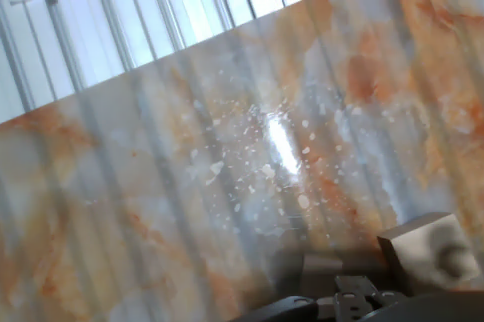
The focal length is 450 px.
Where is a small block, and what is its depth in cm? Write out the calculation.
Position in the image: (426, 249)
Edges: (393, 270), (467, 240)
Span in pixels = sqrt((467 - 393)^2 + (270 - 240)^2) = 80 px
True span: about 5.8 cm
Distance = focal length * true span / span in pixels = 450 * 5.8 / 80 = 32.6 cm
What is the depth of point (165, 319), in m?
0.372
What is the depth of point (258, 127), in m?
0.378
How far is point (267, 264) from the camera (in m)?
0.374
